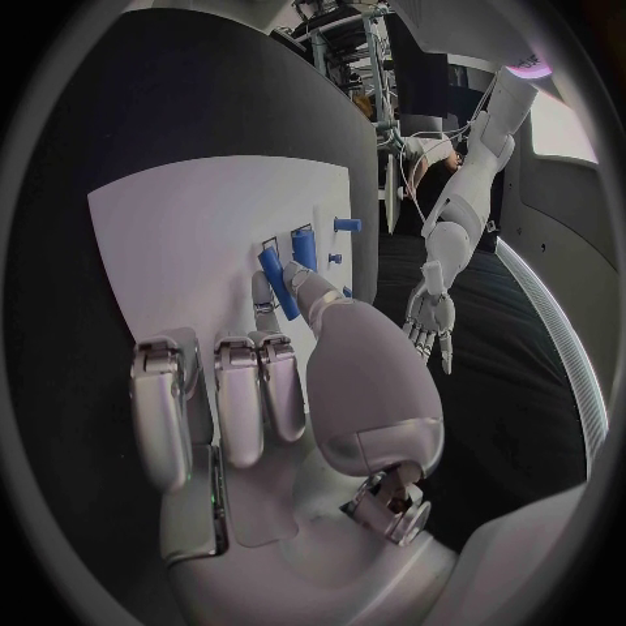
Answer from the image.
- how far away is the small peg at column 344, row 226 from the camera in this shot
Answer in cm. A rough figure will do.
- ~26 cm
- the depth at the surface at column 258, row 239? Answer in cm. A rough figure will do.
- ~16 cm
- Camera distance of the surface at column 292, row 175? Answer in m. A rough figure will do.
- ~0.18 m
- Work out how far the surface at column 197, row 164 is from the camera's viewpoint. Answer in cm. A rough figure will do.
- ~9 cm
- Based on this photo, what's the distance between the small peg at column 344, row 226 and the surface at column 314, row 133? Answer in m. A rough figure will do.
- ~0.13 m
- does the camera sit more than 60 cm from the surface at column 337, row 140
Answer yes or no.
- No
